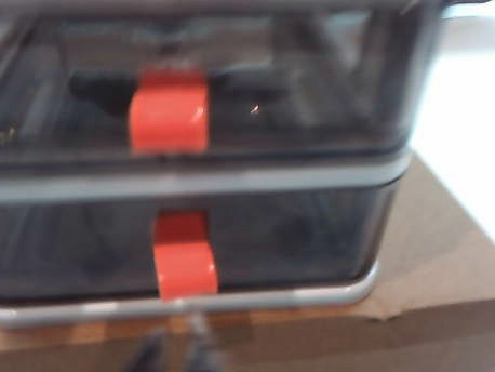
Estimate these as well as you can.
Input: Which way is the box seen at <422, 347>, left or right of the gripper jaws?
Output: right
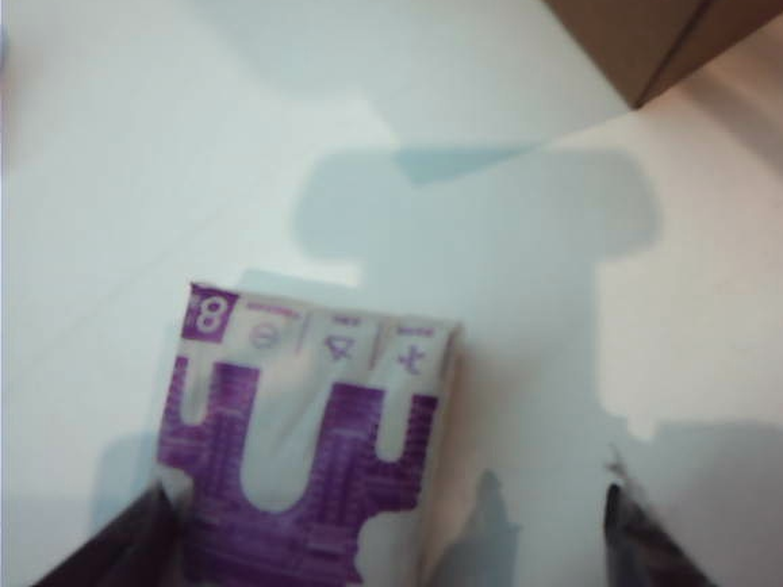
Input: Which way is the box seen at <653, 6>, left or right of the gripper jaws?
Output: right
